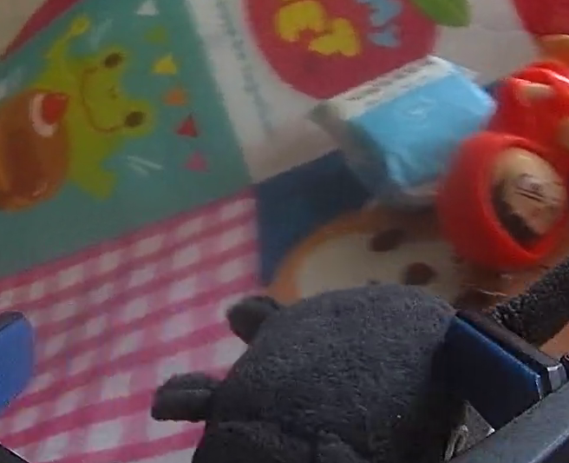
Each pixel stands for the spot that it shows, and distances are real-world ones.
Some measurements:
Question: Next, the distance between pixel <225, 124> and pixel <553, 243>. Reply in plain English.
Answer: Roughly 9.3 inches.

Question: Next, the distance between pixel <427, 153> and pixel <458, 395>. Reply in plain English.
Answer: Roughly 6.4 inches.

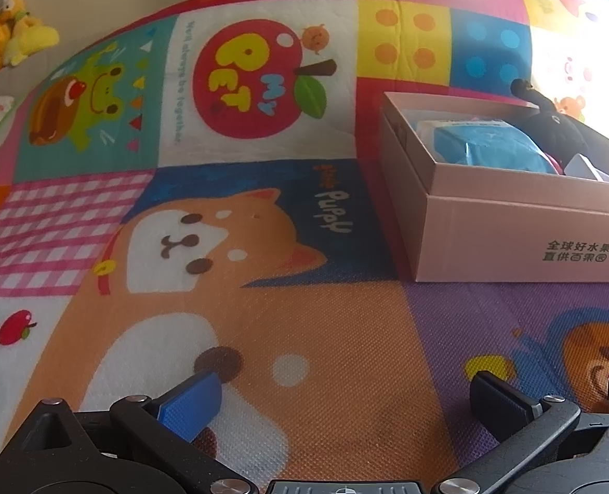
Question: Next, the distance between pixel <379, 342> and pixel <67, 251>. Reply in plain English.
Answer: Roughly 9.3 inches.

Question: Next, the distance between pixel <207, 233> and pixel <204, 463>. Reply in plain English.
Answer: Roughly 8.1 inches.

